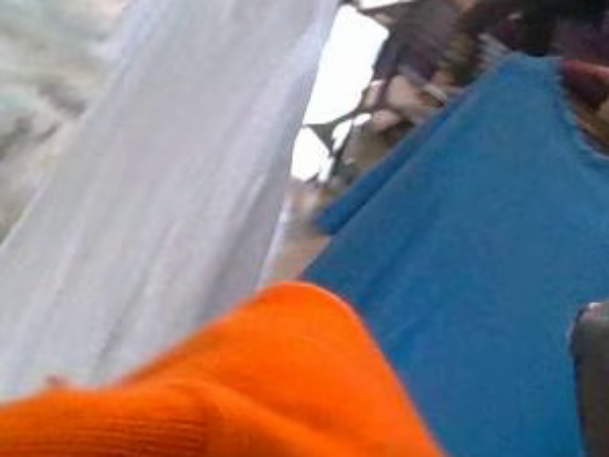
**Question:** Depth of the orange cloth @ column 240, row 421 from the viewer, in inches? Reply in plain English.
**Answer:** The orange cloth @ column 240, row 421 has a depth from the camera of 2.7 in.

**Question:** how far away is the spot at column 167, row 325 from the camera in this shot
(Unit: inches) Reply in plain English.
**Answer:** The estimated depth of the spot at column 167, row 325 from the camera is 26.8 in.

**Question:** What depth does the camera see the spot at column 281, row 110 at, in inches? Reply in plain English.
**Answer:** The spot at column 281, row 110 appears at a camera distance of 24.1 in.

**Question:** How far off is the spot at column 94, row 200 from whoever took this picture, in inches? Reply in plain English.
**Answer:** As far as I can tell, the spot at column 94, row 200 is 31.5 in from the camera.

